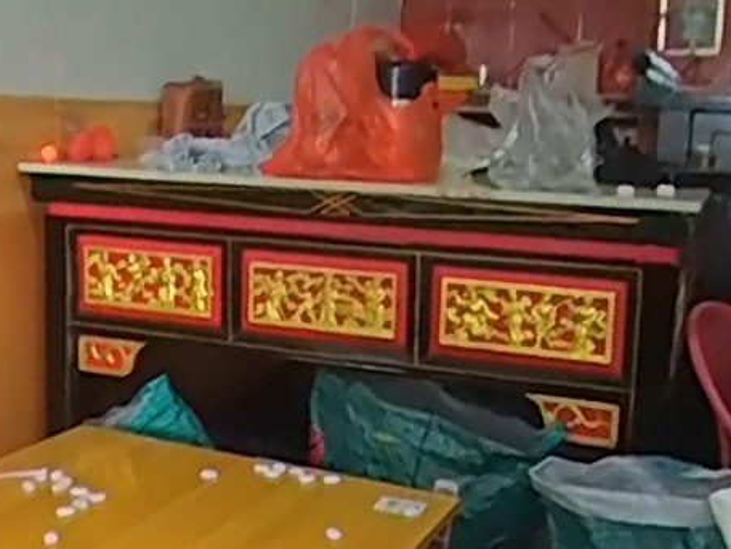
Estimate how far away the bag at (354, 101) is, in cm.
145.8
